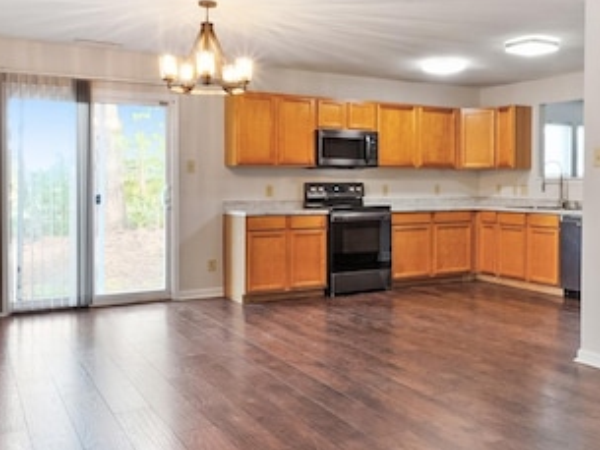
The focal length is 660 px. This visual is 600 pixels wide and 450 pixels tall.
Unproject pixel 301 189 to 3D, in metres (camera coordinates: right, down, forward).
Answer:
(0.04, -0.37, 6.98)

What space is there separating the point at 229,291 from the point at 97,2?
9.87 feet

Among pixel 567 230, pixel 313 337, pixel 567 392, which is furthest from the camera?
pixel 567 230

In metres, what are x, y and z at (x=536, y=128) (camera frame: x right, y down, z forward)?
(2.67, -1.08, 7.17)

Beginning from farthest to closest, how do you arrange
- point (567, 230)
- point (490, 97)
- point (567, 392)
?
1. point (490, 97)
2. point (567, 230)
3. point (567, 392)

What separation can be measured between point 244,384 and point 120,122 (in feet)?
10.7

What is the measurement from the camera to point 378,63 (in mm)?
6336

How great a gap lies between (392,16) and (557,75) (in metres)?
3.08

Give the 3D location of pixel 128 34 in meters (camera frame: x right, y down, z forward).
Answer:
(-1.31, -1.48, 5.25)

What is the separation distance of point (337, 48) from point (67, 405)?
3.62 metres

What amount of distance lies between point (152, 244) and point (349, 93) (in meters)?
2.62

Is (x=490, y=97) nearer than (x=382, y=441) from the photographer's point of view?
No

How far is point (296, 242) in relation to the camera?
632 centimetres

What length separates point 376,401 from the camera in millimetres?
3300

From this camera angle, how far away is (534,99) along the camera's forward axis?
7141 mm

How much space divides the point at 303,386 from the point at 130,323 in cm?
214

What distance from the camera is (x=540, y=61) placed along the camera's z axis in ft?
19.8

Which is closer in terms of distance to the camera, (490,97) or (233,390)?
(233,390)

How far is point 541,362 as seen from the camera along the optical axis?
396cm

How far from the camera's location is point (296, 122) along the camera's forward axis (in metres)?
6.63

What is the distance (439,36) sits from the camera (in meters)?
5.11

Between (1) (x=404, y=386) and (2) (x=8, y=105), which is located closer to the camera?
(1) (x=404, y=386)

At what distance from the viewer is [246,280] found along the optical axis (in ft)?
20.0
